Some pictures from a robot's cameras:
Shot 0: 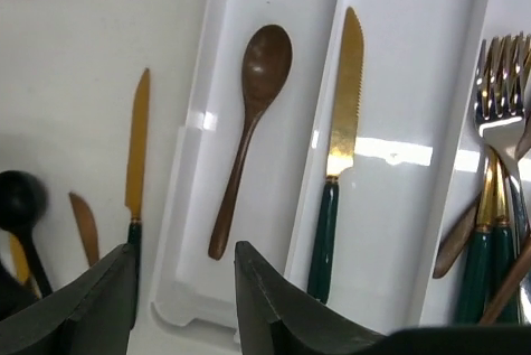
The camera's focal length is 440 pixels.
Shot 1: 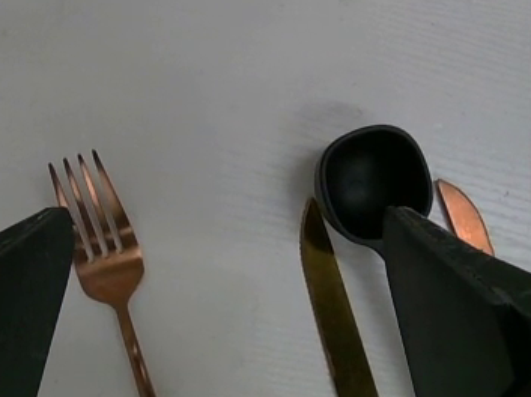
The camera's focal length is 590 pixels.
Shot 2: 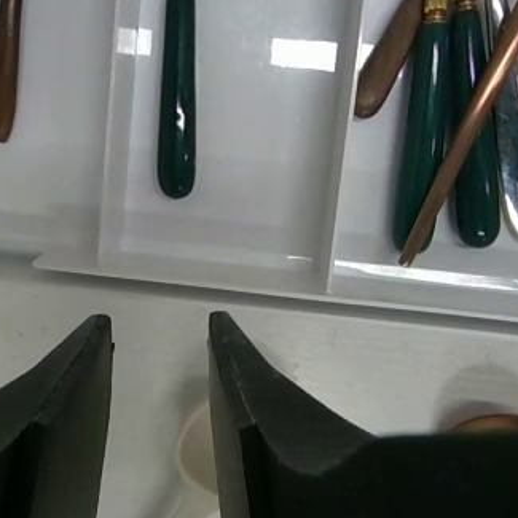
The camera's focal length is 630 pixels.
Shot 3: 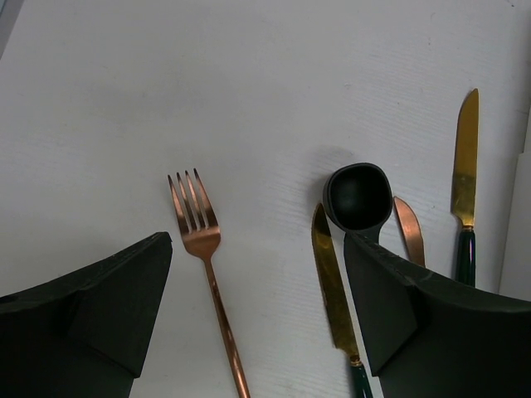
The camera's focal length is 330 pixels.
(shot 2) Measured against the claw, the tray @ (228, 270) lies right.
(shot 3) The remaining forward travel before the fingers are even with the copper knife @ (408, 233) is 2.2 in.
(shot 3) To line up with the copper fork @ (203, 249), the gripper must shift left.
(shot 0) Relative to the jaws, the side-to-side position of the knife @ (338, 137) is 3.8 in to the right.
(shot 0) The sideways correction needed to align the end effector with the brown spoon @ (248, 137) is 1.5 in to the right.
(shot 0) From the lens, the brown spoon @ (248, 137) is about 12.0 in away.
